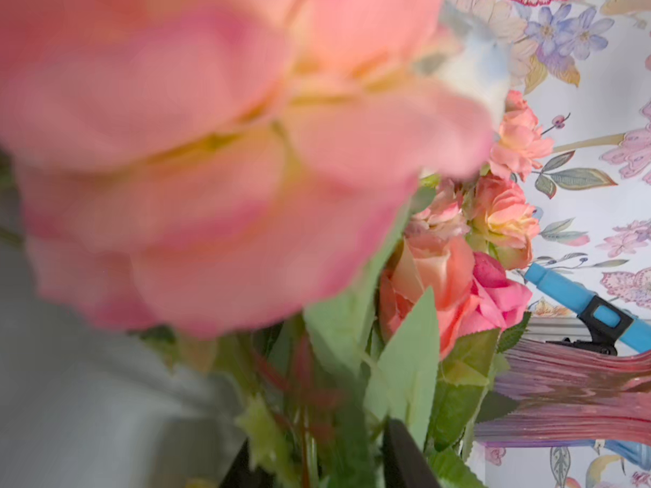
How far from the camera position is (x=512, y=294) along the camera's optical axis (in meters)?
0.182

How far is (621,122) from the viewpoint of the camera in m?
0.418

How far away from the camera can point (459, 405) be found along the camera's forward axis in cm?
15.1

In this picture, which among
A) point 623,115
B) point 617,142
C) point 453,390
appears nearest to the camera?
point 453,390

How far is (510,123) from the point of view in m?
0.197

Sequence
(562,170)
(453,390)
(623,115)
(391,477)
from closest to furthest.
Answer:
(391,477) < (453,390) < (623,115) < (562,170)

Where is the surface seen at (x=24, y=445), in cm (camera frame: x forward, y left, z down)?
(9.1, 7.4, 4.7)

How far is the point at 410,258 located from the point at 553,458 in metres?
0.807

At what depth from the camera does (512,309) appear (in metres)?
0.183

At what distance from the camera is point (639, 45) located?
0.352 m

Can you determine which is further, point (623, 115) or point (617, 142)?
point (617, 142)

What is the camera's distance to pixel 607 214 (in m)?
0.535

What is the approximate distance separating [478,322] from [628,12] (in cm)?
36.1

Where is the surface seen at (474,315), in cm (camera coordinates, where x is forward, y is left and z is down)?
(16.8, -7.0, 3.1)

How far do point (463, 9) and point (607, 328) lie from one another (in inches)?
15.39

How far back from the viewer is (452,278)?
0.495ft

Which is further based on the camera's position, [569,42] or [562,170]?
[562,170]

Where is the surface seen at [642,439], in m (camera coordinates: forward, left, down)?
(0.280, -0.249, 0.143)

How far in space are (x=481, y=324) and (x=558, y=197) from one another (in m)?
0.462

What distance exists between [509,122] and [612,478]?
0.779 metres

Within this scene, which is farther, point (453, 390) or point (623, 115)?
point (623, 115)

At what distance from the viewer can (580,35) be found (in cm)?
35.7

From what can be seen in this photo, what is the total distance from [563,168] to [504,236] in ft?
1.134
